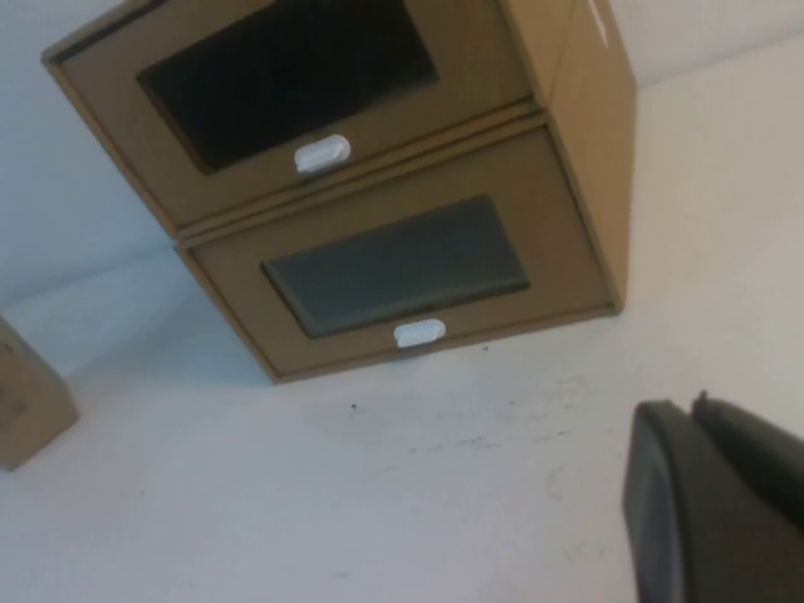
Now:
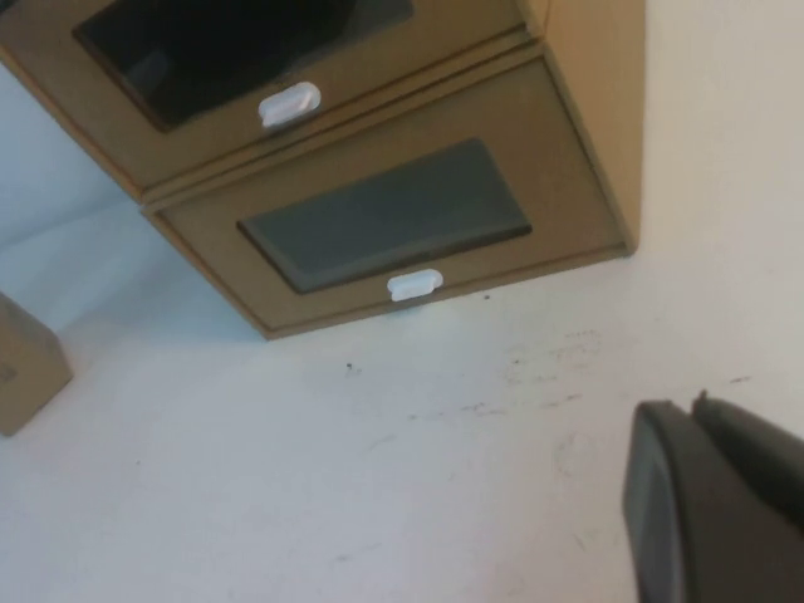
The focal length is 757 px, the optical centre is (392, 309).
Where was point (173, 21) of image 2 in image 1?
[228, 75]
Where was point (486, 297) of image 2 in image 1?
[485, 348]
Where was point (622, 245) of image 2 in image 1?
[610, 304]
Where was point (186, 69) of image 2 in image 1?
[234, 119]
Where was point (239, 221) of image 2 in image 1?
[262, 262]
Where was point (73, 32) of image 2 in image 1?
[137, 76]
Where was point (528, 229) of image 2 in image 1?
[526, 284]
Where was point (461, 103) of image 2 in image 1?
[475, 161]
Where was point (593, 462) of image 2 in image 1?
[578, 488]
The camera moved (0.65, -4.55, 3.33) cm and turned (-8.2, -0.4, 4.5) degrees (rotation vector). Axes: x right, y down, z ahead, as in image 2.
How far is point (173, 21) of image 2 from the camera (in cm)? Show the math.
Match in image 1: (228, 75)
Lens distortion: small
With the camera's turn undone = (228, 75) rotated by (8.2, 0.4, -4.5) degrees = (201, -35)
Parallax in y = -35 - 21 = -56 px
Pixels from centre = -35 - 309 = -344 px
Depth = (focal length * move down - pixels from centre * move ahead) / parallax = (757 * (-4.55) - (-344) * 3.33) / (-56) = (-3444.35 - (-1145.52)) / (-56) = -2298.83 / (-56) = 41.1 cm
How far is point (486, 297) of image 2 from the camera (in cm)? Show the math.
Match in image 1: (485, 348)
Lens distortion: small
With the camera's turn undone = (485, 348) rotated by (8.2, 0.4, -4.5) degrees = (489, 232)
Parallax in y = 232 - 297 = -65 px
Pixels from centre = 232 - 309 = -77 px
Depth = (focal length * move down - pixels from centre * move ahead) / parallax = (757 * (-4.55) - (-77) * 3.33) / (-65) = (-3444.35 - (-256.41)) / (-65) = -3187.94 / (-65) = 49.0 cm
